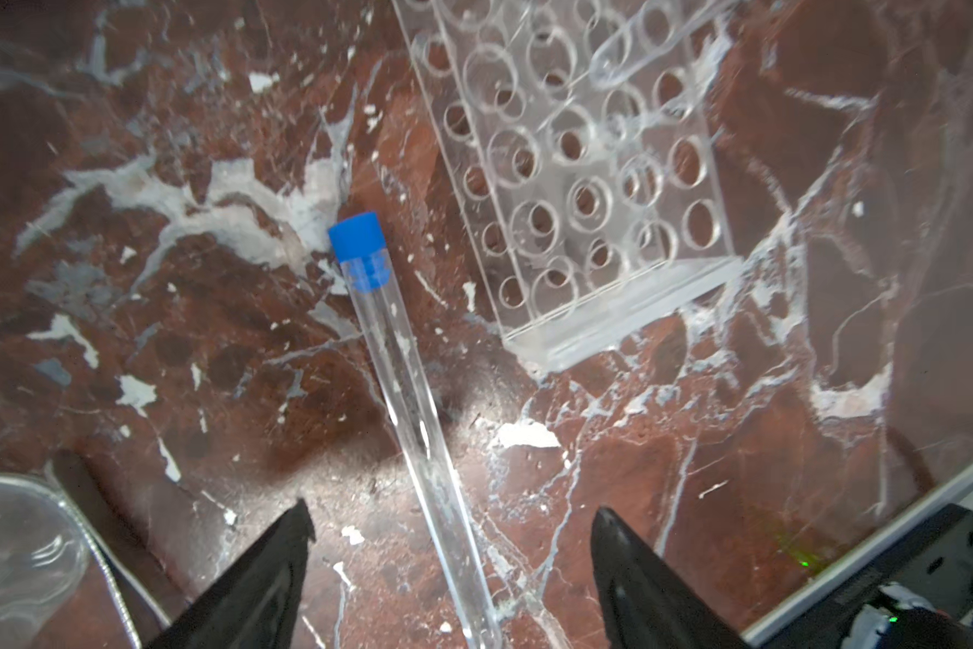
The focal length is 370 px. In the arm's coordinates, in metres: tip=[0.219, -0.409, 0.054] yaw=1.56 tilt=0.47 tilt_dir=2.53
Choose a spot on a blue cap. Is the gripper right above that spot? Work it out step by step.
Blue cap: at (357, 238)
Going straight down, the gripper lands at: (412, 459)
Error right in the image ≈ -0.019 m
Error up in the image ≈ 0.072 m
Image right, in the arm's axes = (cos(yaw), sin(yaw)) = (cos(1.56), sin(1.56)) = (0.011, 1.000)
Image up, in the arm's axes = (-sin(yaw), cos(yaw)) = (-1.000, 0.011)
Move = error right · image right + error up · image up = -0.019 · (0.011, 1.000) + 0.072 · (-1.000, 0.011) = (-0.072, -0.018) m
Target = tip + move = (0.219, -0.409) + (-0.072, -0.018) = (0.147, -0.427) m
Distance to move = √((-0.072)² + (-0.018)²) = 0.074 m
Lined up (within 0.02 m)? 0.074 ≥ 0.02, so no
